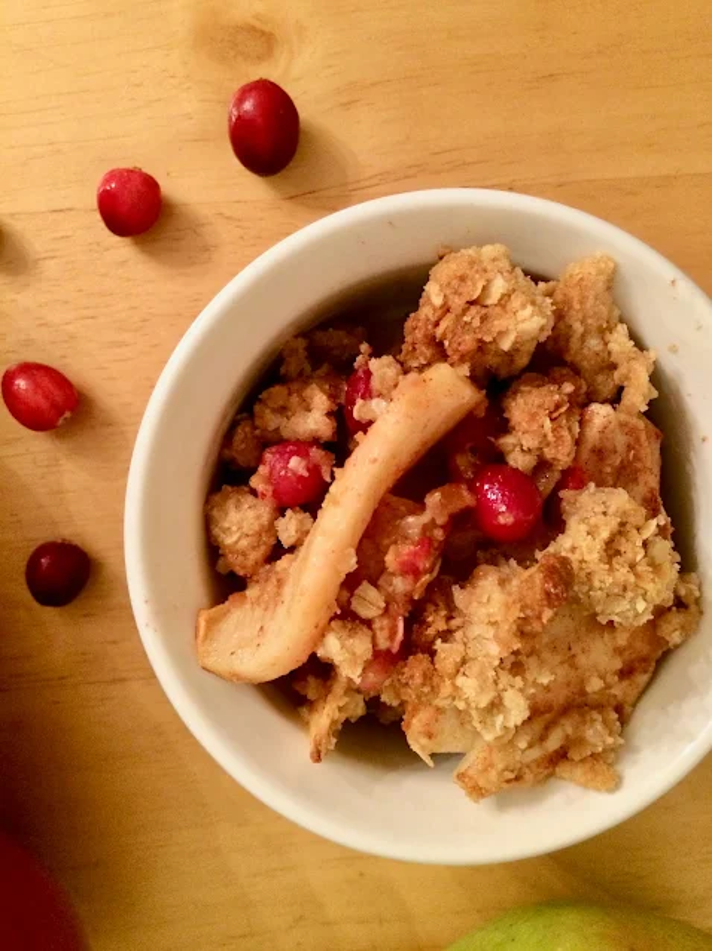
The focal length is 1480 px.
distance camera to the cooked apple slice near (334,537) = 23 centimeters
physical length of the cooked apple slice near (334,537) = 6 centimeters
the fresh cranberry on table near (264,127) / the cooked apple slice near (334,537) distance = 8 centimeters
